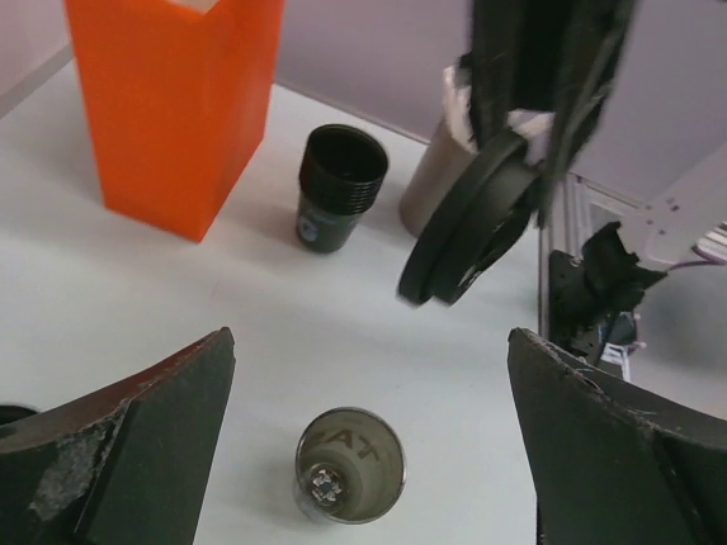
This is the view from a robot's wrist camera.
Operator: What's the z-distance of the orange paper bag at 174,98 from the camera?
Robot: 42.1 cm
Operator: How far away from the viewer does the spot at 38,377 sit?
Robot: 43.6 cm
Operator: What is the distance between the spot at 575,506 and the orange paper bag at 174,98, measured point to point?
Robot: 42.8 cm
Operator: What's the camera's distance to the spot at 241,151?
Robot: 59.6 cm
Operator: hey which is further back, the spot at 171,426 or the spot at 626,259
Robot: the spot at 626,259
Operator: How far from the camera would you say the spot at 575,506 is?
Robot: 9.9 cm
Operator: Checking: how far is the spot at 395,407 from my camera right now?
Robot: 51.8 cm
